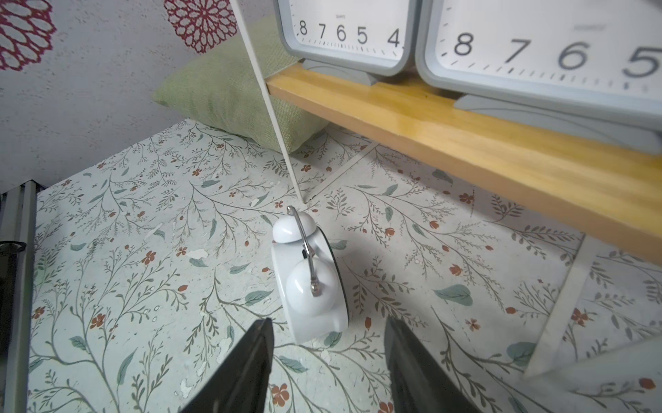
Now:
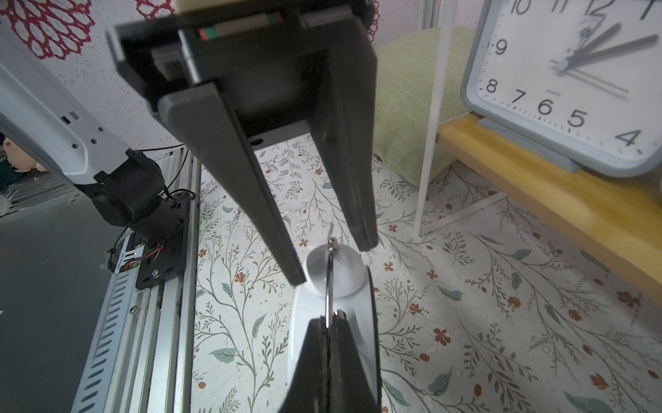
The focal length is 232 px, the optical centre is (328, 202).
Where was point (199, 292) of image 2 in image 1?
[33, 364]
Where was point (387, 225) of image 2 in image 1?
[273, 203]
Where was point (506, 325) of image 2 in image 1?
[385, 253]
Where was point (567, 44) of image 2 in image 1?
out of view
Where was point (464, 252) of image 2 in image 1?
[345, 204]
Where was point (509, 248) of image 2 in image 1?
[380, 188]
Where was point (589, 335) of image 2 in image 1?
[445, 236]
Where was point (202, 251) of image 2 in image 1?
[38, 310]
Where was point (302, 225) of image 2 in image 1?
[180, 233]
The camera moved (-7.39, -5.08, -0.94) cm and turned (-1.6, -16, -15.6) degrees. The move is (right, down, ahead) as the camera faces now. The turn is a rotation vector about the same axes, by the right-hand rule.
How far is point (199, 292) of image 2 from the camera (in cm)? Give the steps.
Same point in image 1: (33, 364)
Lens distortion: small, but non-square pixels can throw off triangulation
Depth: about 34.0 cm
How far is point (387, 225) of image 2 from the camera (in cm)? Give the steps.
Same point in image 1: (273, 203)
Lens distortion: small
Without the rotation = (273, 203) rotated by (1.6, 16, 15.6) degrees = (341, 191)
Parallax in x = 341 - 387 = -46 px
Pixels from centre = 341 - 328 = 13 px
Depth = (focal length * move right - pixels from centre * move ahead) / parallax = (232 * (-7.39) - 13 * (-0.94)) / (-46) = (-1714.48 - (-12.22)) / (-46) = -1702.26 / (-46) = 37.0 cm
